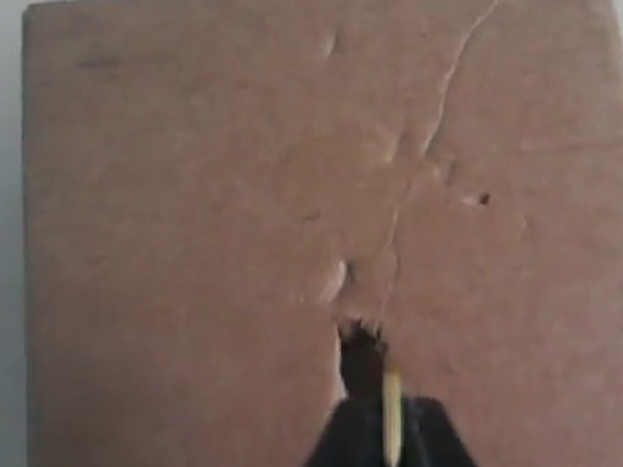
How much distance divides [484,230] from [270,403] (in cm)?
5.6

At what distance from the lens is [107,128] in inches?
7.07

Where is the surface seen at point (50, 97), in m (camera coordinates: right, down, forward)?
(-0.054, -0.028, 0.182)

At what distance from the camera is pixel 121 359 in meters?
0.167

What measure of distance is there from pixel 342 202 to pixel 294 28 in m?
0.041

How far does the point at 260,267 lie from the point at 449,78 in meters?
0.058

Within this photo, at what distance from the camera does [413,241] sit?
0.560ft

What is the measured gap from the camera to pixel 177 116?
0.180 metres

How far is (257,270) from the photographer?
6.71 inches

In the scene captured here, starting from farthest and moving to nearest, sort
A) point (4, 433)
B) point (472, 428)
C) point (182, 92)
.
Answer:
point (4, 433) → point (182, 92) → point (472, 428)

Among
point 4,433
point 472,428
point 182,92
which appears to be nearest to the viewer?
point 472,428

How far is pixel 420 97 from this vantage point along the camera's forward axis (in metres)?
0.179

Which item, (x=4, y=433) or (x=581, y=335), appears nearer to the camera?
(x=581, y=335)

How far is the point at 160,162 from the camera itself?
177mm

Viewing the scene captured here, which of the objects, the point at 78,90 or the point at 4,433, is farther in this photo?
the point at 4,433

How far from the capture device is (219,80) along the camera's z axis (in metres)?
0.181

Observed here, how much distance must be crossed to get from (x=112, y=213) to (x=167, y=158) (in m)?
0.016

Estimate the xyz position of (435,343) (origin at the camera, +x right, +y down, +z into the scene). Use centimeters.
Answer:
(2.5, 2.2, 16.5)

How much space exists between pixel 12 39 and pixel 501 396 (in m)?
0.220

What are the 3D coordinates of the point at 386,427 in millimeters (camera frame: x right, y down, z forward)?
(9, 24, 104)

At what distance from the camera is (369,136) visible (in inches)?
6.97

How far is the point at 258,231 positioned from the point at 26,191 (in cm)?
4.8

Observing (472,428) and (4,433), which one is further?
(4,433)
